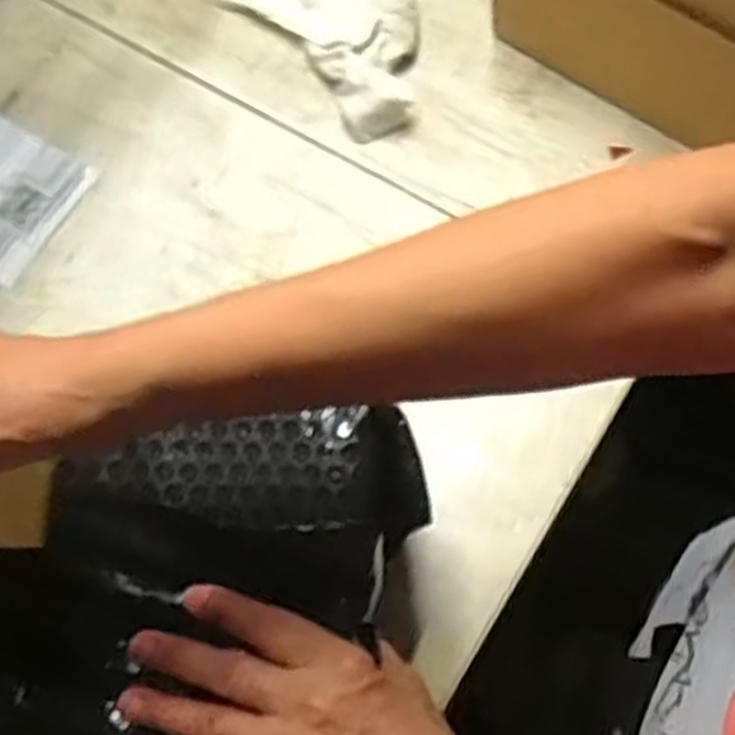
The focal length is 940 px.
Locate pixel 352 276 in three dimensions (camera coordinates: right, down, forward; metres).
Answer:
(-0.004, -0.029, 0.307)

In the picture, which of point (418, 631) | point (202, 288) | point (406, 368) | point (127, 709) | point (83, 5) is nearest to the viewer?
point (406, 368)

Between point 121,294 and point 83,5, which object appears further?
point 83,5

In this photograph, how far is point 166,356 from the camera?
0.309 metres

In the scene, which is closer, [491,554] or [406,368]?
[406,368]

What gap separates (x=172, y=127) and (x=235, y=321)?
0.393 m

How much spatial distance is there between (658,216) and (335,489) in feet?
0.689

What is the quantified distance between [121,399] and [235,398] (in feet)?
0.118

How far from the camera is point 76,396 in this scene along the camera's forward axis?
31.1 centimetres

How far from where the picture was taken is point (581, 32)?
581 mm

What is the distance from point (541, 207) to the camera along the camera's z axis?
0.296 meters

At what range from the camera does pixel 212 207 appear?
2.084 feet

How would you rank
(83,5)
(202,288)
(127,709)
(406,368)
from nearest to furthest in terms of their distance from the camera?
(406,368) → (127,709) → (202,288) → (83,5)

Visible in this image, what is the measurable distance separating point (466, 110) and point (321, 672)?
403mm

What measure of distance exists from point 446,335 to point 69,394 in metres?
0.123

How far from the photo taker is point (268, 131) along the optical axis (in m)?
0.651

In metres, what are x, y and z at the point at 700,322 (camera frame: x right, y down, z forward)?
(0.103, -0.014, 0.286)

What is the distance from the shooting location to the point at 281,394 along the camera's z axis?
31.5 centimetres

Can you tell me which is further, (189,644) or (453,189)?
(453,189)

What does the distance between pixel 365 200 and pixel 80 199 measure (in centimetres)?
19.3

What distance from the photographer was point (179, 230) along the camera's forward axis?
63.4 centimetres

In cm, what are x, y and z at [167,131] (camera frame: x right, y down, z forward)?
(-13.5, -16.2, 66.0)

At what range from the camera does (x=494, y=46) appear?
0.658 m
